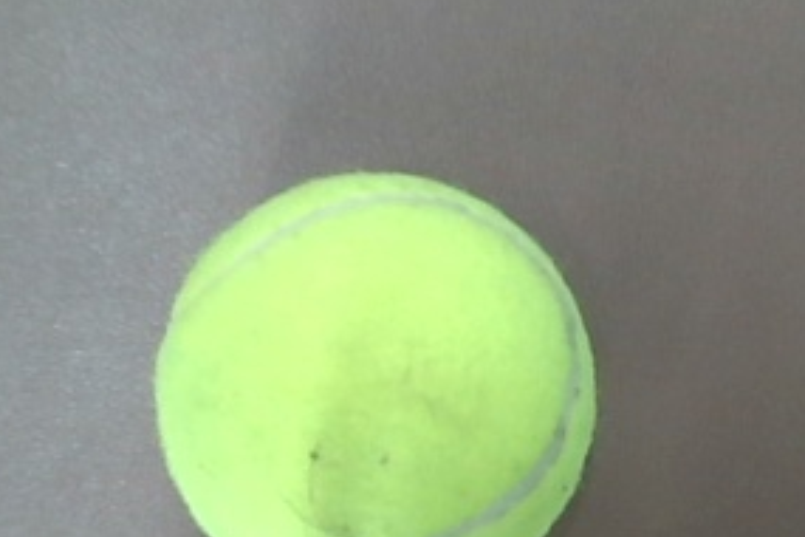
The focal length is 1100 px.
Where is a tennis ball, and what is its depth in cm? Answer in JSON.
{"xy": [377, 360], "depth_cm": 14.6}
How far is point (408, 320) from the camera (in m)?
0.148
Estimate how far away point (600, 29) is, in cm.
20.0
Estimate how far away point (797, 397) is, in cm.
20.7
